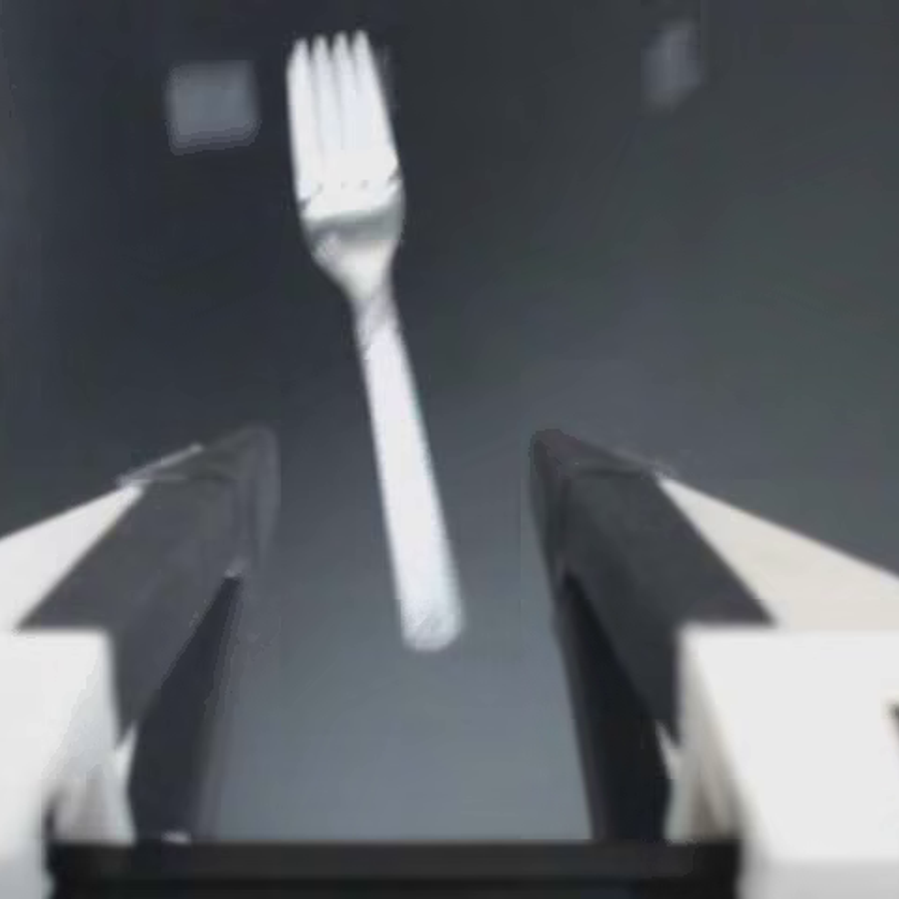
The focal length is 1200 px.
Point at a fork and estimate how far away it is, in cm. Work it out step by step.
Pixel: (345, 150)
Edge pixels: (328, 41), (414, 648)
Size in pixels = √((414 - 328)² + (648 - 41)²) = 613 px
Physical size ≈ 18.9 cm
Distance from the camera = focal length × physical size / size in pixels = 1200 × 18.9 / 613 = 37.0 cm
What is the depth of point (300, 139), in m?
0.348
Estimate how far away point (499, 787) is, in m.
0.407
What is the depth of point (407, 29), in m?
0.344
